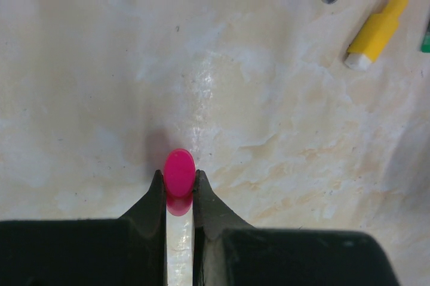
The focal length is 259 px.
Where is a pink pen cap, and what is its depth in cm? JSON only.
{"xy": [178, 171], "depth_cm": 12.5}
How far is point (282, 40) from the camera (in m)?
0.141
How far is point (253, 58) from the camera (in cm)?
14.0
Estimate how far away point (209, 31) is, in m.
0.128
